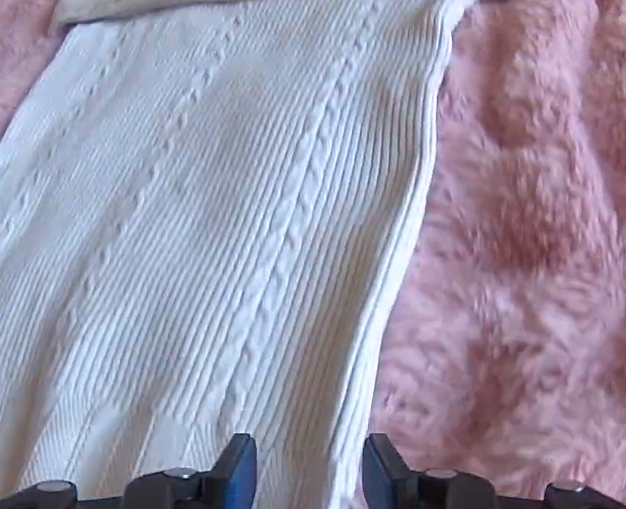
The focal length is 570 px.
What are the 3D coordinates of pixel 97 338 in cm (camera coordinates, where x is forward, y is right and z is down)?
(25.3, -9.9, 3.7)

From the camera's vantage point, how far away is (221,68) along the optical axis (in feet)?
1.126

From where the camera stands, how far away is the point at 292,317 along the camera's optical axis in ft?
0.771

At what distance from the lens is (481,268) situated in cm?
22.8

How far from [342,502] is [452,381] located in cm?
5.9

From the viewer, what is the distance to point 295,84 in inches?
12.23

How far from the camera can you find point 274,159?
283 mm

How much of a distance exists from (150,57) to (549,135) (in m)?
0.265

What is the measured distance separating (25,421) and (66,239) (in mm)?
105

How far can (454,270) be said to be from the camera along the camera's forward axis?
0.755ft

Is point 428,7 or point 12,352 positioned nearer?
point 12,352

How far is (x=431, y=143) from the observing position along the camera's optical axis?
26.2 cm

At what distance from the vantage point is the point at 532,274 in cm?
21.9

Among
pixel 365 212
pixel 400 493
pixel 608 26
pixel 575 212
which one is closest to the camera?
pixel 400 493

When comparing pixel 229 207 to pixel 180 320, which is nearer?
pixel 180 320

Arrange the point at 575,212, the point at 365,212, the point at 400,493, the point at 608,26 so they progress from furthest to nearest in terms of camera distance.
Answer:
the point at 608,26 > the point at 365,212 > the point at 575,212 > the point at 400,493

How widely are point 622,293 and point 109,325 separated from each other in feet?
0.732

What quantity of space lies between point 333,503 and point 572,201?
0.154 m

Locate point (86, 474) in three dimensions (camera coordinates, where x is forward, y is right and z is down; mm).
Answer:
(217, -95, 90)

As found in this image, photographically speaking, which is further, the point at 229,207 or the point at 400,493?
the point at 229,207

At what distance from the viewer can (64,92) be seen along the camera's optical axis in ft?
1.260

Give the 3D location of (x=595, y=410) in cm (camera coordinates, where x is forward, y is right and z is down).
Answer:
(18.0, 9.9, 5.2)

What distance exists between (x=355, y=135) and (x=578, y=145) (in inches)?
4.22
